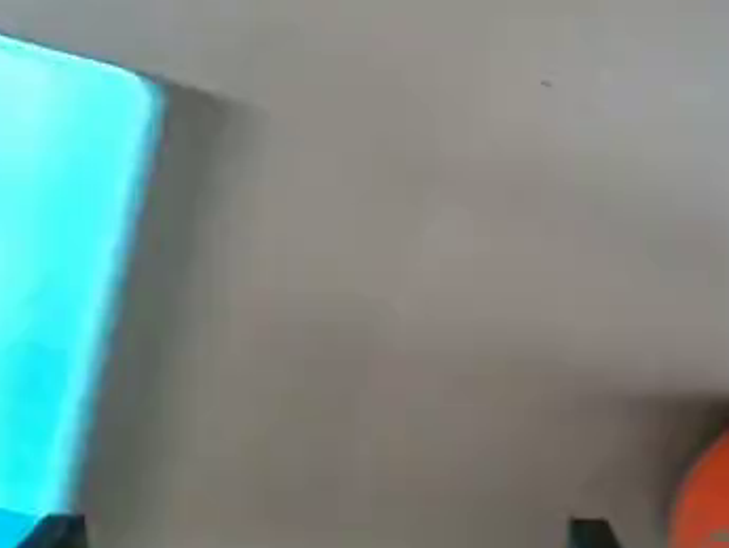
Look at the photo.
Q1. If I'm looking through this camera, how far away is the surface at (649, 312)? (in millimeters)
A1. about 540 mm

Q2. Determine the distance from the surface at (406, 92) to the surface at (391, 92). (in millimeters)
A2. about 9 mm

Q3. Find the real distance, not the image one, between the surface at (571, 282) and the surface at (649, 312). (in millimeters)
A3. about 58 mm

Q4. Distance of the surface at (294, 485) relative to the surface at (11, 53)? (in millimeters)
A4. about 325 mm

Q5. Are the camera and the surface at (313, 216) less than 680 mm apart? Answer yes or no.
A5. yes

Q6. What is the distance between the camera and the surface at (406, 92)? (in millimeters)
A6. about 497 mm

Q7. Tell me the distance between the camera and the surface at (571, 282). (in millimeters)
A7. about 532 mm

